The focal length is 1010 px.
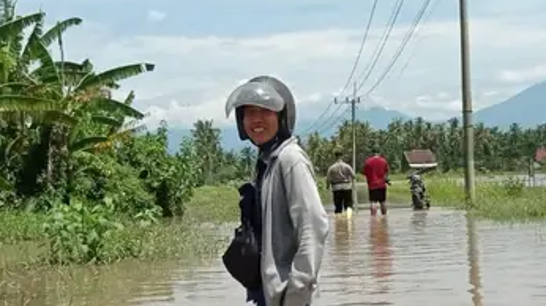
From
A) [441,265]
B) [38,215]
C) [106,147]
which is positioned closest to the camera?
[441,265]

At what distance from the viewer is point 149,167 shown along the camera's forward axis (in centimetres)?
2773

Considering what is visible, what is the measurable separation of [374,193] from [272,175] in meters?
16.2

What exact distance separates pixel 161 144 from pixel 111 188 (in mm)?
5420

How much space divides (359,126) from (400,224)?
57693mm

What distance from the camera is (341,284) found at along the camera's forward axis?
10324 mm

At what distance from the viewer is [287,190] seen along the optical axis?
5048 mm

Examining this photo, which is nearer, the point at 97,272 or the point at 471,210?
the point at 97,272

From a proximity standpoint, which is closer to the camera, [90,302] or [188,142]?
[90,302]

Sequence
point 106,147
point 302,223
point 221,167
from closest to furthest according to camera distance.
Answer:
point 302,223, point 106,147, point 221,167

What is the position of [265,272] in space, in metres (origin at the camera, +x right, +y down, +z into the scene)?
(-0.03, 0.59, 5.04)

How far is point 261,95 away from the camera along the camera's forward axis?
202 inches

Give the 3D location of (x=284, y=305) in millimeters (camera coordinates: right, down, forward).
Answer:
(60, 755, 5004)

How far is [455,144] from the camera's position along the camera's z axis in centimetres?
7850

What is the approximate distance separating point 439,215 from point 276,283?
16402 millimetres

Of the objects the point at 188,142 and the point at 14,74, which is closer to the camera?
the point at 14,74

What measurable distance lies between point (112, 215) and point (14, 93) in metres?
3.36

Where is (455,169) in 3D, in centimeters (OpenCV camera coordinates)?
(1378, 126, 7580)

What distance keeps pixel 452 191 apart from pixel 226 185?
34245 mm

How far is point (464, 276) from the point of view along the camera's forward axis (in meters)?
10.4

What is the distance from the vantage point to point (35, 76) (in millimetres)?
23112

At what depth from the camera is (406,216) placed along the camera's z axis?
2085 centimetres

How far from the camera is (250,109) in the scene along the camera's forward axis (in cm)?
516
